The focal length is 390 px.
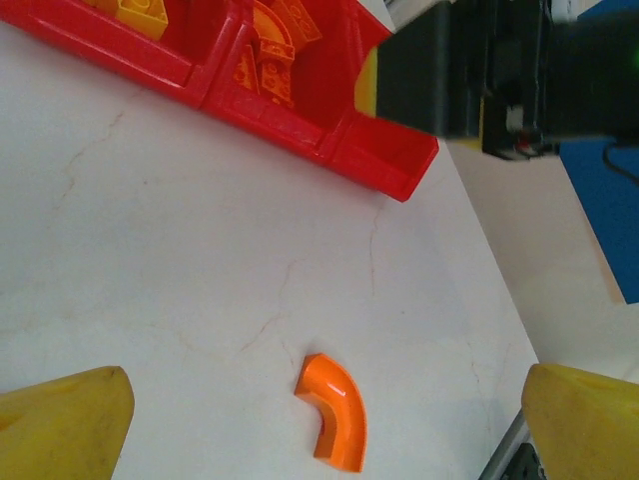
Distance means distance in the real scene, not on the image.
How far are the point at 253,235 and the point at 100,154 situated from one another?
0.389 ft

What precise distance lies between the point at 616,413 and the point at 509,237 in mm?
653

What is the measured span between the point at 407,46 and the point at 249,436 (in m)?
0.244

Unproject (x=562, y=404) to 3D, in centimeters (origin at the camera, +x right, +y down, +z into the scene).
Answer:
(4.9, 3.3, 7.8)

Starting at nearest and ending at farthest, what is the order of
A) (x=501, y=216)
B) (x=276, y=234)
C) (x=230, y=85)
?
(x=230, y=85), (x=276, y=234), (x=501, y=216)

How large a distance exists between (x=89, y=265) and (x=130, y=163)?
7.6 centimetres

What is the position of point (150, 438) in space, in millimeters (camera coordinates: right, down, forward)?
(-93, 109, 214)

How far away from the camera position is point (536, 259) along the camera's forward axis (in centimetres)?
63.8

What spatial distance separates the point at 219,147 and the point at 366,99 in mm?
155

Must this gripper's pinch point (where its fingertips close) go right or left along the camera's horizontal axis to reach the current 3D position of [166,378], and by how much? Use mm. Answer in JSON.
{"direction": "left", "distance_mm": 92}

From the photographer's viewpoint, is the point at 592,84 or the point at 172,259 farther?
the point at 172,259

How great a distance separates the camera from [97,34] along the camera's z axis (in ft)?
0.765

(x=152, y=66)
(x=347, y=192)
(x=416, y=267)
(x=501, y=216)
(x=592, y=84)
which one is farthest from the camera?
(x=501, y=216)

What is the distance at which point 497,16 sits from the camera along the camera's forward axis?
168 millimetres

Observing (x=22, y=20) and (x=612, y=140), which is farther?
(x=22, y=20)

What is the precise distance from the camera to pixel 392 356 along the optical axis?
374 millimetres

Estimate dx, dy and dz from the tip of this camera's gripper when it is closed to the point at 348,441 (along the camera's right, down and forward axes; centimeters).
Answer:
(2.0, 11.4, 19.4)

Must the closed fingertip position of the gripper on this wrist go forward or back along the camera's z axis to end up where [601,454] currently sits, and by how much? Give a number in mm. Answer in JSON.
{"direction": "back", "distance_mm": 26}

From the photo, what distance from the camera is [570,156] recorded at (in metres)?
0.586

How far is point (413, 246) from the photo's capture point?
0.466 meters

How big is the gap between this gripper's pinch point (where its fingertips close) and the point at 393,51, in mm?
161

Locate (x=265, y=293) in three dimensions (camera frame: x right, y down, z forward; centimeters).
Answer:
(-4.2, 4.1, 29.9)

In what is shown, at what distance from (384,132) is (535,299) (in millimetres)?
407

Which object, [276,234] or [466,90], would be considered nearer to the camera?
[466,90]

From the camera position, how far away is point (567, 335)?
24.66 inches

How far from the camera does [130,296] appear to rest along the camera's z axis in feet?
0.761

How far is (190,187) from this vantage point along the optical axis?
0.286 m
